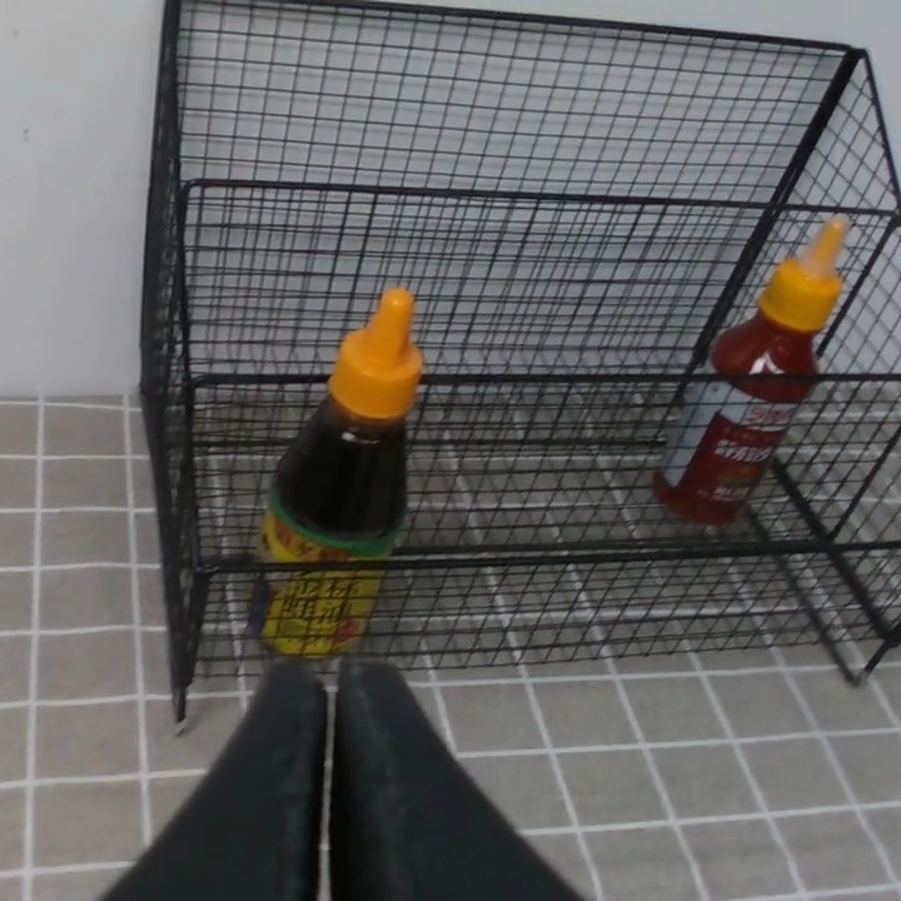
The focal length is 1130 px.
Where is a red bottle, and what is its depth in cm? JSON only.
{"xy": [737, 411], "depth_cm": 55.4}
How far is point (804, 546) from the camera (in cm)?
55.6
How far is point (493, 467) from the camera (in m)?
0.666
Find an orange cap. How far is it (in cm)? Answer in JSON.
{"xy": [382, 361], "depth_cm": 40.0}
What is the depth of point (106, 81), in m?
0.526
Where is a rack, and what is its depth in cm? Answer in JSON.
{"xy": [571, 173], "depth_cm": 60.7}
